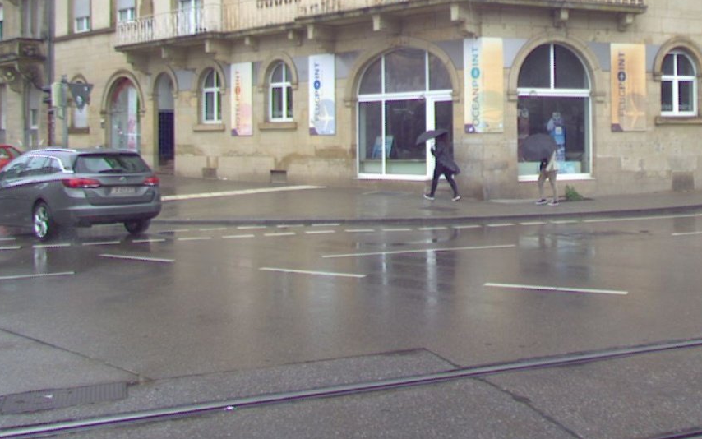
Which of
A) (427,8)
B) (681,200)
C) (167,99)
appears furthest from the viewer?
(167,99)

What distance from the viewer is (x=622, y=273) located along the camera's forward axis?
20350 mm

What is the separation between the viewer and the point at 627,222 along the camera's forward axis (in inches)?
803

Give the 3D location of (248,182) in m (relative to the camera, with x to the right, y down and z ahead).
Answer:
(-3.10, -1.14, 26.04)

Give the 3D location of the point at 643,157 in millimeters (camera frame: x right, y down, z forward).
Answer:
(7554, -1505, 20434)

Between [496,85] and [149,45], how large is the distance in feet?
45.4

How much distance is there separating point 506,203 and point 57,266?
998cm

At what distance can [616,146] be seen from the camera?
2017 centimetres

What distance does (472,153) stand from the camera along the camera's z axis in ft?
63.5

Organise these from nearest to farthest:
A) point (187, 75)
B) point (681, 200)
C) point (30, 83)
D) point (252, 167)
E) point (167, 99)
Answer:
point (681, 200)
point (252, 167)
point (187, 75)
point (167, 99)
point (30, 83)

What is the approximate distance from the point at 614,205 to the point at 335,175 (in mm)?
7758

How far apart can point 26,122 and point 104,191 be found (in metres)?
27.4

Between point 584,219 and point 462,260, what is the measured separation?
317 centimetres

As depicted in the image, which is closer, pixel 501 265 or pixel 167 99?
pixel 501 265

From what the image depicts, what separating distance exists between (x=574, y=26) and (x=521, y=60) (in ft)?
5.64

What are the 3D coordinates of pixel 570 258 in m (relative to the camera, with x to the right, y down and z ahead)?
(5.47, 0.96, 20.21)

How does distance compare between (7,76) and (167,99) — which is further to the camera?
(7,76)

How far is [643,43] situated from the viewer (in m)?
20.2

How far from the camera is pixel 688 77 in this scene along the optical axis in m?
24.0

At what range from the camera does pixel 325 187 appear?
23.3m

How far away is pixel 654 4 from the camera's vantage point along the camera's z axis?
20.2 metres

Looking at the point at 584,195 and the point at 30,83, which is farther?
the point at 30,83

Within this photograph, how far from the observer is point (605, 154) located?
20096mm
